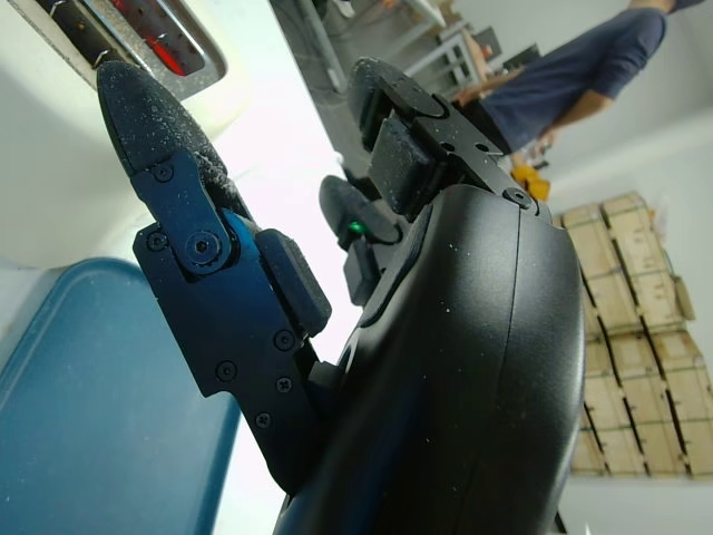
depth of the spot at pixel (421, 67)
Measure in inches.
about 112.4 in
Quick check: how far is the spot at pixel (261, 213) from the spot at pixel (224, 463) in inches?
about 9.9 in
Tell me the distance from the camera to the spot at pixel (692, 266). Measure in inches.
about 95.8 in
